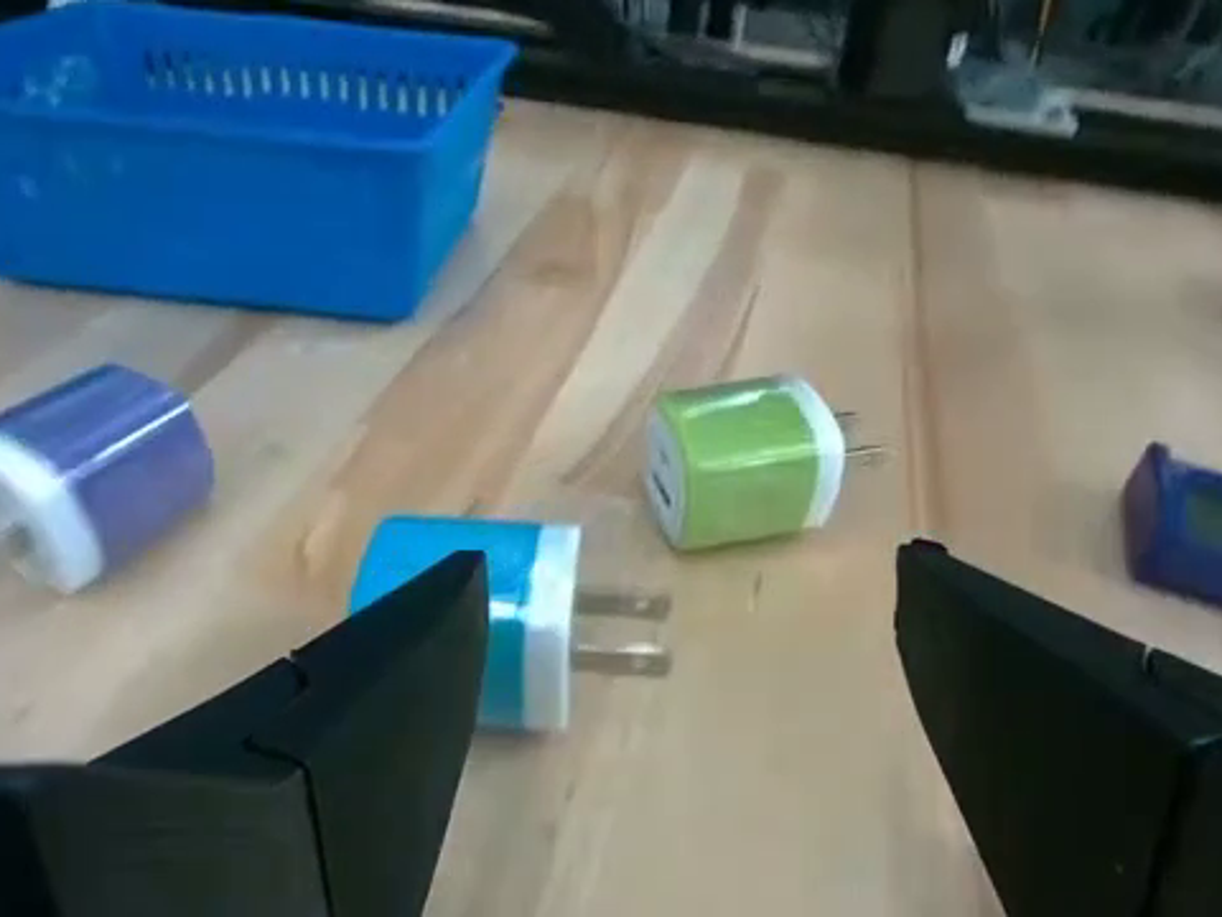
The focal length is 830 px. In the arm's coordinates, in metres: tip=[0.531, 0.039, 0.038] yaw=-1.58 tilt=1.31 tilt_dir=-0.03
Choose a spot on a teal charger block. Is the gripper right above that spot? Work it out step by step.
Teal charger block: at (530, 548)
Where the gripper would land: (683, 793)
Error right in the picture ≈ -0.026 m
Error up in the picture ≈ 0.023 m
Picture right, in the arm's axes = (cos(yaw), sin(yaw)) = (cos(-1.58), sin(-1.58)) = (-0.009, -1.000)
Picture up, in the arm's axes = (-sin(yaw), cos(yaw)) = (1.000, -0.009)
Move = error right × picture right + error up × picture up = -0.026 × (-0.009, -1.000) + 0.023 × (1.000, -0.009) = (0.023, 0.026) m
New position = tip + move = (0.531, 0.039) + (0.023, 0.026) = (0.554, 0.065) m
Length of the move = √(0.023² + 0.026²) = 0.035 m
Lined up (within 0.02 m)? 0.035 ≥ 0.02, so no
